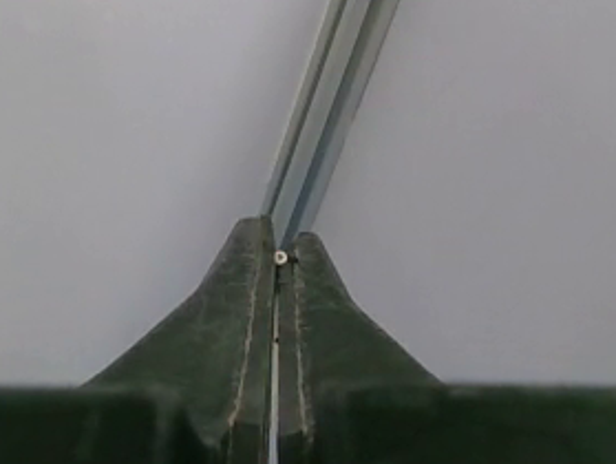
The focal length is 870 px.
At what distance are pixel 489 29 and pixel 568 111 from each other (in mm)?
75

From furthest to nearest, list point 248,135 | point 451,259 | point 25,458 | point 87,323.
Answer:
point 87,323 → point 248,135 → point 451,259 → point 25,458

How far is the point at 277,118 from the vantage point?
1.991 feet

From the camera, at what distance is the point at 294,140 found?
0.609 metres

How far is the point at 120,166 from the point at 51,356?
7.96 inches

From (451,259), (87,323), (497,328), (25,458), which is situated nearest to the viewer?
(25,458)

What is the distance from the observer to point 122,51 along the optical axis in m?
0.527

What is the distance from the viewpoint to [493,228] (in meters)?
0.459

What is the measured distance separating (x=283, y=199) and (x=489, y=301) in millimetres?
216

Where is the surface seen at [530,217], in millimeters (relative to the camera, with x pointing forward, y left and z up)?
(432, -110, 8)

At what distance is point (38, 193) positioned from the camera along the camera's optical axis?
1.918 ft

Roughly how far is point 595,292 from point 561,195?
48 mm

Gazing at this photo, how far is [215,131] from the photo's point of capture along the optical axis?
59.7 centimetres

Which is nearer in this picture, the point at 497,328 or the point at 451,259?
the point at 497,328

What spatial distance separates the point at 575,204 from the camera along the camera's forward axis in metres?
0.405

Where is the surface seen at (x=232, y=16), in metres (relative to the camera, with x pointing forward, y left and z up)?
(0.534, 0.047, 0.136)

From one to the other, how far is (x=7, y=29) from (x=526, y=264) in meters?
0.318

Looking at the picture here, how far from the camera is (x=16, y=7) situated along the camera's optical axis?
0.483 metres

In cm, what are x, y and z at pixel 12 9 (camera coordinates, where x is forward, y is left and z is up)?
(48.3, 17.0, 12.8)

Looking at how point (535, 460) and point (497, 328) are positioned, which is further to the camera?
point (497, 328)

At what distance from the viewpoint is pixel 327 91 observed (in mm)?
574

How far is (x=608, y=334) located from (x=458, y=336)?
0.369 feet

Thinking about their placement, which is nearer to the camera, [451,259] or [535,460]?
[535,460]
